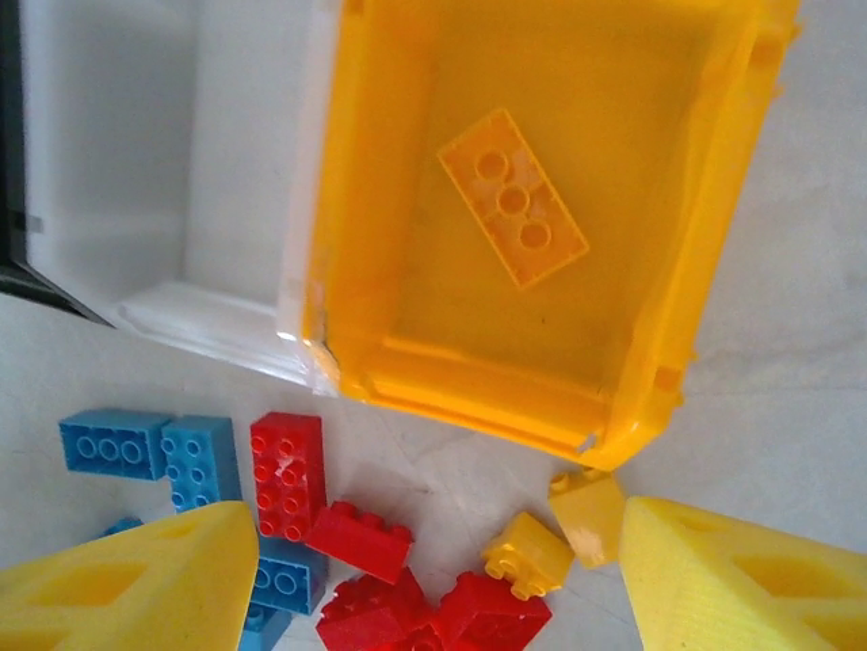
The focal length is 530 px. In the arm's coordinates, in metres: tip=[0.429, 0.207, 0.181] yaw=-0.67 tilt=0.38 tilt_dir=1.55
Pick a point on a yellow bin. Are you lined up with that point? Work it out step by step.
Yellow bin: at (546, 335)
Spot straight below the gripper: (514, 352)
Gap right in the image ≈ 0.014 m
Gap up in the image ≈ 0.008 m
Image right, in the arm's axes = (cos(yaw), sin(yaw)) = (cos(-0.67), sin(-0.67)) = (0.784, -0.621)
Image up, in the arm's axes = (-sin(yaw), cos(yaw)) = (0.621, 0.784)
Move = gap right × image right + gap up × image up = 0.014 × (0.784, -0.621) + 0.008 × (0.621, 0.784) = (0.016, -0.002) m
Target = tip + move = (0.429, 0.207) + (0.016, -0.002) = (0.445, 0.205) m
Distance to move = √(0.016² + (-0.002)²) = 0.016 m
Lined up (within 0.02 m)? 0.016 < 0.02, so yes
